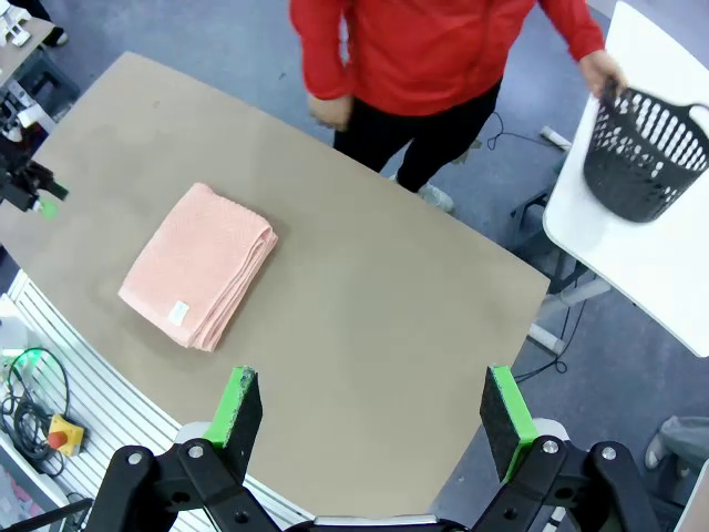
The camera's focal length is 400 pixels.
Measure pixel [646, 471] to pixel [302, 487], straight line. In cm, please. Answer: 189.4 centimeters
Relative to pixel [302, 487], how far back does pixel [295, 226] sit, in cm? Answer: 11.7 centimeters
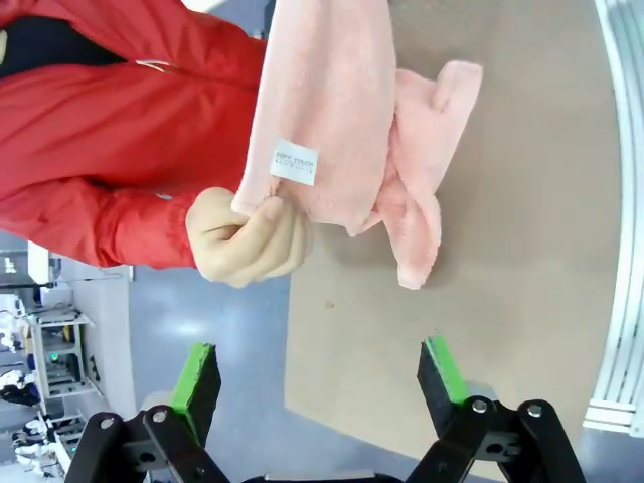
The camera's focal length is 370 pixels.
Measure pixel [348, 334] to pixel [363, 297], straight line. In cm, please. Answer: 8.0 centimeters
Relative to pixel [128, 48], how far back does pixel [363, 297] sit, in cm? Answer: 20.5 centimeters
